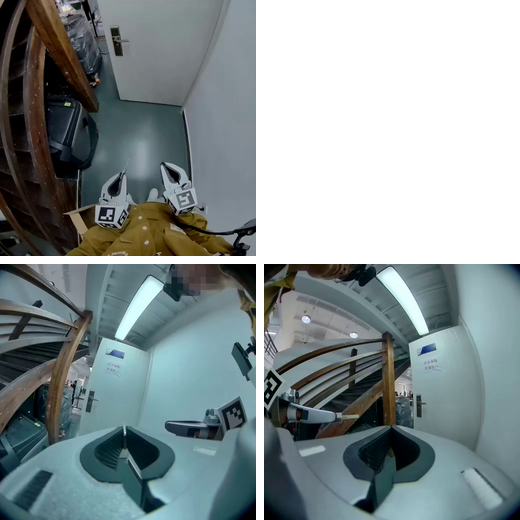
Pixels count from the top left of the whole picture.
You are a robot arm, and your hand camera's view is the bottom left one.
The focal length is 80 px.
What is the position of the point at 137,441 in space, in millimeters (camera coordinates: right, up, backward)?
(12, -57, -78)

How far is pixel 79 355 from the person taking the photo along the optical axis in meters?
1.378

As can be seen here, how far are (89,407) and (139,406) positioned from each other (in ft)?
2.477

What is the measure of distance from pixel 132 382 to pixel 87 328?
4.688 feet

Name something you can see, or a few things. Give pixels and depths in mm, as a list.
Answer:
- key (124, 438): 96 mm

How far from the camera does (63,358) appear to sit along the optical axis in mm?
670

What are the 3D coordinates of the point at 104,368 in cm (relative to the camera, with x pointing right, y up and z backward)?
(-33.4, 33.9, -103.2)

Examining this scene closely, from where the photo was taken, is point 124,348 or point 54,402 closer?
point 54,402

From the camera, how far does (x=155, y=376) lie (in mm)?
1040

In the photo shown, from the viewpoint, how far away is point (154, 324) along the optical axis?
3.590 feet

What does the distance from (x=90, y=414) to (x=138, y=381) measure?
88.6 centimetres

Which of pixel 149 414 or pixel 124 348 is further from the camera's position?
pixel 124 348

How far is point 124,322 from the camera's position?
871 mm

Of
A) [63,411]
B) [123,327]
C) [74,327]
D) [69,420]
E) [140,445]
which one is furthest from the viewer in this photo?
[69,420]

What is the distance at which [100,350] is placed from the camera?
100.5 centimetres

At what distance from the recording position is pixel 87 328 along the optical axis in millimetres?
1104

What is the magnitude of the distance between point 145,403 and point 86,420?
2.957 feet

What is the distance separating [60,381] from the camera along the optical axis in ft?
2.216
